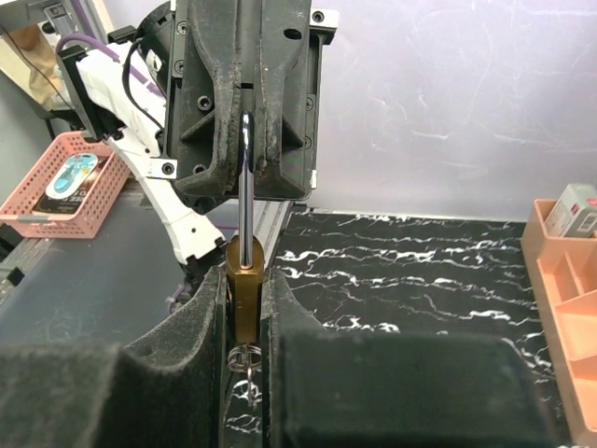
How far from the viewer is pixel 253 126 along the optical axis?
0.425 feet

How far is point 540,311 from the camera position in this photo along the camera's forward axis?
0.588m

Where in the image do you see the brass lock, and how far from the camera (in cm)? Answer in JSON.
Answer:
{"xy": [245, 285], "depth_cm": 12.8}

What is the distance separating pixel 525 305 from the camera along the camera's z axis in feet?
1.996

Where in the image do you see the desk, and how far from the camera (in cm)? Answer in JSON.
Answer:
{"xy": [396, 271], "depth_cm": 68.2}

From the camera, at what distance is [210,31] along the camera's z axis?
0.155 m

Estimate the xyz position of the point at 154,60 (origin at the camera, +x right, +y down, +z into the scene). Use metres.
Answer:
(-0.097, -0.110, 0.265)

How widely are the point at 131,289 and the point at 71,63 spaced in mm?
433

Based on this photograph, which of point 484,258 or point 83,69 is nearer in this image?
point 83,69

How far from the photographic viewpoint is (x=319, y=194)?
84.8cm

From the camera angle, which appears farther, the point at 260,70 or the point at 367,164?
the point at 367,164

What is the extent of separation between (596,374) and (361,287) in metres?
0.313

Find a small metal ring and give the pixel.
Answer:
(244, 356)

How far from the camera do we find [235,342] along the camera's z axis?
0.433ft

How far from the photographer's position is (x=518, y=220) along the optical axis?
2.416 feet

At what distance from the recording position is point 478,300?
0.624 m

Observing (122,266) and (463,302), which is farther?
(122,266)

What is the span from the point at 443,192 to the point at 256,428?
0.533 m

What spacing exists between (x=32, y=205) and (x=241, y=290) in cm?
93.8

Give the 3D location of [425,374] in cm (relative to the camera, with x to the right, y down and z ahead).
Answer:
(1.0, 1.2, 3.2)
